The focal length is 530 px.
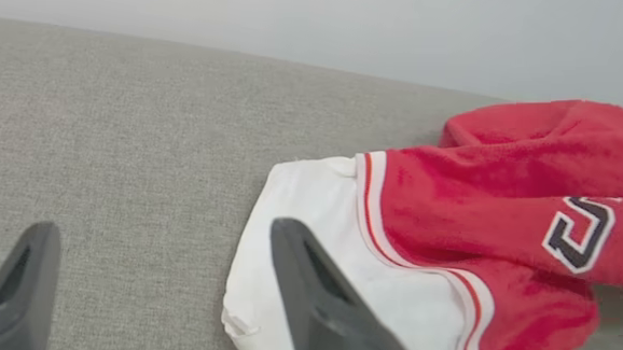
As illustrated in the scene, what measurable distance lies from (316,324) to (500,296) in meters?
0.21

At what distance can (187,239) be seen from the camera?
283 millimetres

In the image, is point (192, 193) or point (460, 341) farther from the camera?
point (192, 193)

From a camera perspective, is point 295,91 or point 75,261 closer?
point 75,261

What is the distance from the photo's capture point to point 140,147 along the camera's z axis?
33.0cm

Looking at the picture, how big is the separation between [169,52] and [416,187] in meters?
0.25

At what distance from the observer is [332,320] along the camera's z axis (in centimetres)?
7.9

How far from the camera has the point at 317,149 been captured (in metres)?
0.38

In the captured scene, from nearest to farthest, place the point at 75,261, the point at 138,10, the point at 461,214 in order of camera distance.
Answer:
1. the point at 75,261
2. the point at 461,214
3. the point at 138,10

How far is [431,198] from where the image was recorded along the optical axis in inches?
12.09

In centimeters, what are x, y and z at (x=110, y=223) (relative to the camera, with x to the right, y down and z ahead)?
(-10.8, 2.7, 27.5)

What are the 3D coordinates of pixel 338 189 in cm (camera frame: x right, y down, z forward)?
(1.4, 0.8, 30.9)

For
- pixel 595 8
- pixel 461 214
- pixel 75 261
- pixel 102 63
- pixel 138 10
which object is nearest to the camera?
pixel 75 261

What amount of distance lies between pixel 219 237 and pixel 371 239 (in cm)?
8.0

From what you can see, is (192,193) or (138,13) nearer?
(192,193)

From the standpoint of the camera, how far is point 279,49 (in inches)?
26.39

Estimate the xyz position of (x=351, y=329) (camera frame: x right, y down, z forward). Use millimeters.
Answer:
(5, 21, 78)

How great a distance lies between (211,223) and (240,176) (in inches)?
1.86

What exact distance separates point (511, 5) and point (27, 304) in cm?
71.7

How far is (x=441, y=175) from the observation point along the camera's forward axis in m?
0.32

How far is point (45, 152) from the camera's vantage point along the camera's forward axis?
30.3 cm

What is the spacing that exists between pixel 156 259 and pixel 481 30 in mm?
568

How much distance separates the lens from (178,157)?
331mm
